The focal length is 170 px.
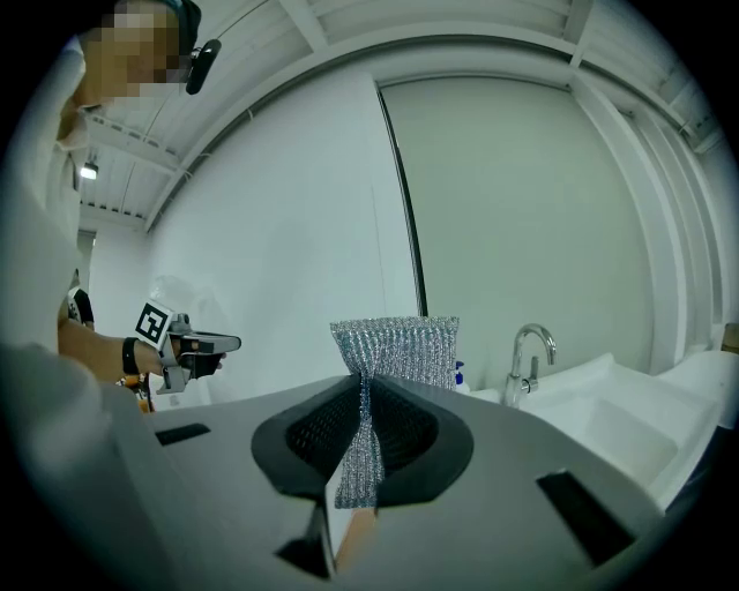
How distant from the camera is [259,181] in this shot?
0.725 metres

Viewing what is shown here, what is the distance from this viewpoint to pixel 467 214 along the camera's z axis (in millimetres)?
571

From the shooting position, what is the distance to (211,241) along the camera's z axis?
84.7 cm

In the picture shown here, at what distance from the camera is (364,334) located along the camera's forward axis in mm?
116

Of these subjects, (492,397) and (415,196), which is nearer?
(492,397)

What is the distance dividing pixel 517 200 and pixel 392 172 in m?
0.503

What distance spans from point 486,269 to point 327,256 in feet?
1.842

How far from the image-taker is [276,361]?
64.7cm

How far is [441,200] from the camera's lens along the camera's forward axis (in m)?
0.597

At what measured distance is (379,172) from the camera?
1.752ft

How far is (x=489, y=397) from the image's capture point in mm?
418

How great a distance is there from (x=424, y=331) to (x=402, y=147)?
0.871 meters

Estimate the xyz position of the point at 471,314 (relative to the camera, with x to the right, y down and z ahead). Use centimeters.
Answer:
(35.3, 7.6, 55.7)

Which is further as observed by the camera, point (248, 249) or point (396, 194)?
point (248, 249)

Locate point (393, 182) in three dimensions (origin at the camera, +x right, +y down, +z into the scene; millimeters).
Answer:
(75, -363, 519)

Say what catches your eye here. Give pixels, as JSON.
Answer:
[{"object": "silvery mesh scrubber", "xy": [395, 356]}]

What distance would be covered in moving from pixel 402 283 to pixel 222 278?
0.949m

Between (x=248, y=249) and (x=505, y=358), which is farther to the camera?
(x=248, y=249)
